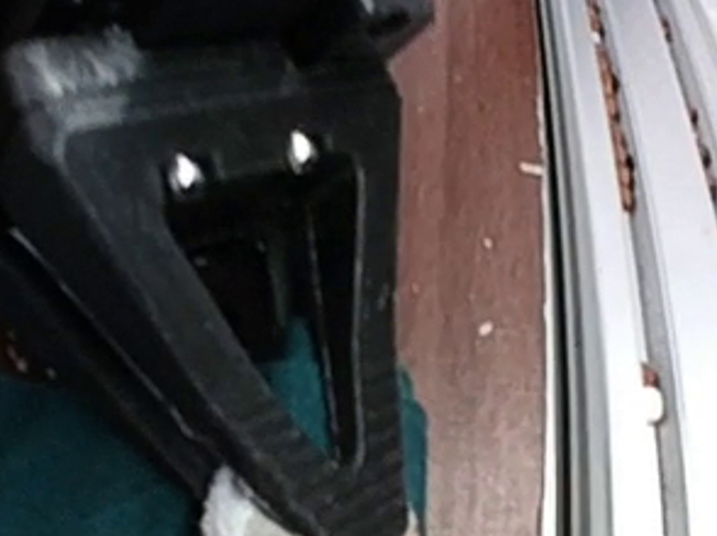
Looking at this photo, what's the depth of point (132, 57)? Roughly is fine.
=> 0.11 m.
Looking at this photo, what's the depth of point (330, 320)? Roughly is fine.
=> 0.13 m.
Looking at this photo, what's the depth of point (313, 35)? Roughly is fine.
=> 0.13 m.
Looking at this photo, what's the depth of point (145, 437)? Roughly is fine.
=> 0.12 m.
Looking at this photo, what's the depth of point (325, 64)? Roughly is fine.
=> 0.13 m.
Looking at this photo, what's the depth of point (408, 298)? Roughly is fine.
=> 0.18 m.
